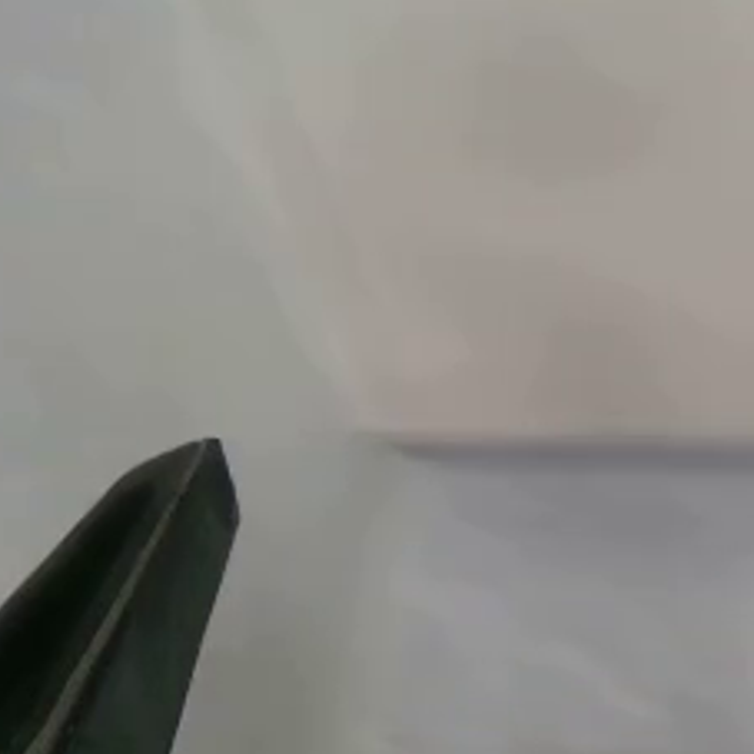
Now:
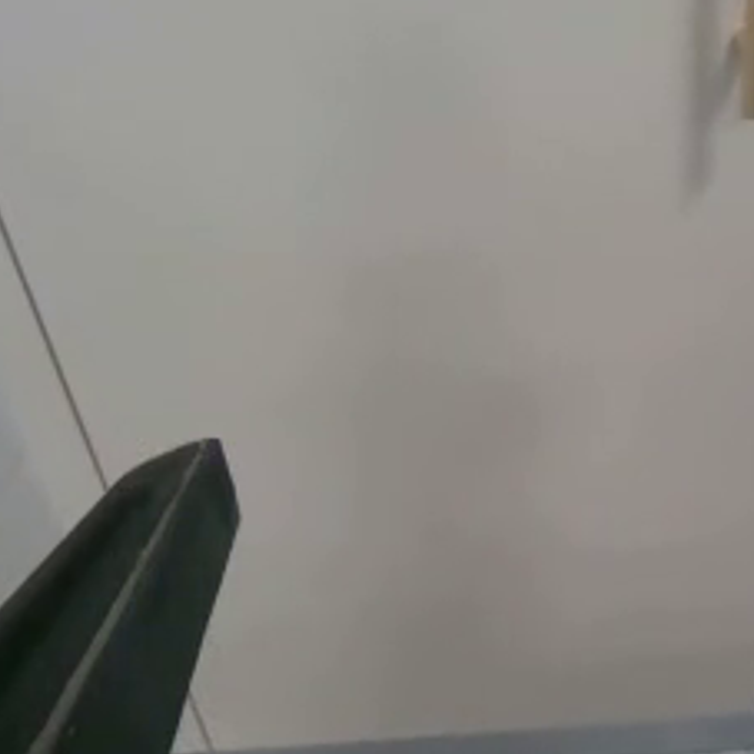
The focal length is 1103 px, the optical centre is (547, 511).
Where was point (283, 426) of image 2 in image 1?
[479, 152]
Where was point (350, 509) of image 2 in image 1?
[539, 234]
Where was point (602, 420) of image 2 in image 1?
out of view
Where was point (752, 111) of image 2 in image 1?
out of view
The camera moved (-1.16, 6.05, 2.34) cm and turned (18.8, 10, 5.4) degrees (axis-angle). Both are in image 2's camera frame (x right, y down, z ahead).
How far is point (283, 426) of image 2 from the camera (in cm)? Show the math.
Same point in image 1: (479, 152)
Lens distortion: small
Corrected for the turn = (479, 152) rotated by (-18.8, -10, -5.4) degrees = (272, 538)
Disparity in y = 538 - 426 = 112 px
Pixels from centre = 538 - 511 = 27 px
Depth = (focal length × move down - pixels from centre × move ahead) / disparity = (1103 × 6.05 - 27 × 2.34) / 112 = (6673.15 - 63.18) / 112 = 6609.97 / 112 = 59.0 cm
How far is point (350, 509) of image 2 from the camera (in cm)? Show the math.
Same point in image 1: (539, 234)
Lens distortion: small
Corrected for the turn = (539, 234) rotated by (-18.8, -10, -5.4) degrees = (337, 612)
Disparity in y = 612 - 509 = 103 px
Pixels from centre = 612 - 511 = 101 px
Depth = (focal length × move down - pixels from centre × move ahead) / disparity = (1103 × 6.05 - 101 × 2.34) / 103 = (6673.15 - 236.34) / 103 = 6436.81 / 103 = 62.5 cm
